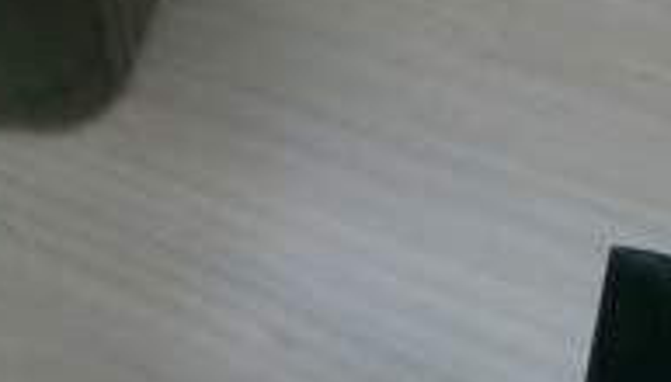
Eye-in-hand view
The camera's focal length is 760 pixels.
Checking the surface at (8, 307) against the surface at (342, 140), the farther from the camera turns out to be the surface at (342, 140).
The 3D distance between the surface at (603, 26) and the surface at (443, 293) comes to 111mm.
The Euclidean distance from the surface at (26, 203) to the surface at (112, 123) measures 37mm.
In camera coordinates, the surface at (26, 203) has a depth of 203mm.
